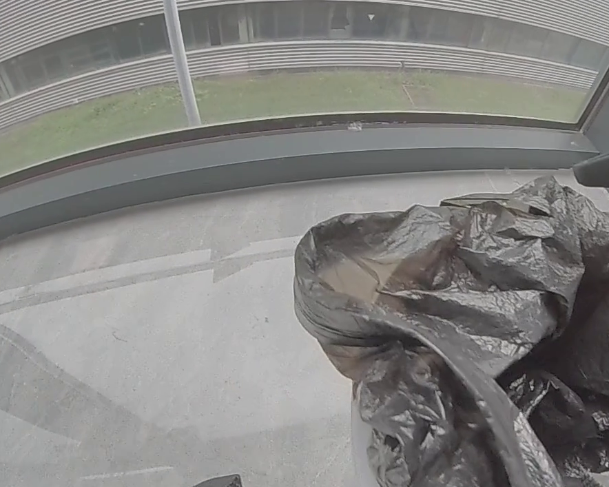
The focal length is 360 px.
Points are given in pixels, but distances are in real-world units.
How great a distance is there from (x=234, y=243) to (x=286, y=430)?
223 mm

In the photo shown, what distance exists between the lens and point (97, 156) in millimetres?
490

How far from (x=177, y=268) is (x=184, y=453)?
0.201 m

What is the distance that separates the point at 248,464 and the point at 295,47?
477 millimetres

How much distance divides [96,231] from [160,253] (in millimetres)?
105

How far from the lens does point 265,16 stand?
417mm

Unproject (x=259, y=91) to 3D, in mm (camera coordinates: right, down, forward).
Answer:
(-67, -205, 489)

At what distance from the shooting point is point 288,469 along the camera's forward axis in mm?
290

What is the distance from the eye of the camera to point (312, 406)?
1.067 feet

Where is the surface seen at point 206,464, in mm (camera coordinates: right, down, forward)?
(-100, 196, 296)

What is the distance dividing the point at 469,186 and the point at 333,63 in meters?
0.264

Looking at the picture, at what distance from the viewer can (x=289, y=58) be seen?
461 mm

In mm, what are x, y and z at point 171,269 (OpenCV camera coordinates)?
(-154, 27, 419)

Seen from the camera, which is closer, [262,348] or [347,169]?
[262,348]

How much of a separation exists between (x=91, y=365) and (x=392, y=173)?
0.443 metres

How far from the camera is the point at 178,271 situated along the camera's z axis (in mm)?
417

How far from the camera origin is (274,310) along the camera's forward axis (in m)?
0.386

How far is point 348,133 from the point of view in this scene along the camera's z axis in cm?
49.8

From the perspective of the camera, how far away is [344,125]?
20.05 inches
